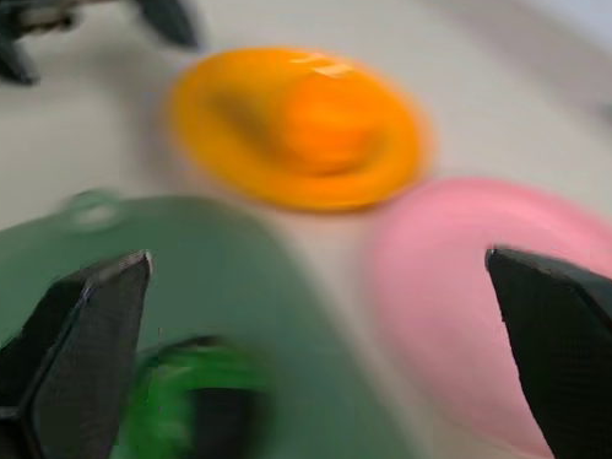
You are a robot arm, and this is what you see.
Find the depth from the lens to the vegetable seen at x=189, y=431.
17.2 cm
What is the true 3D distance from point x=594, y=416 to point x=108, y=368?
7.3 cm
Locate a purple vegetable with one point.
Can't see any purple vegetable
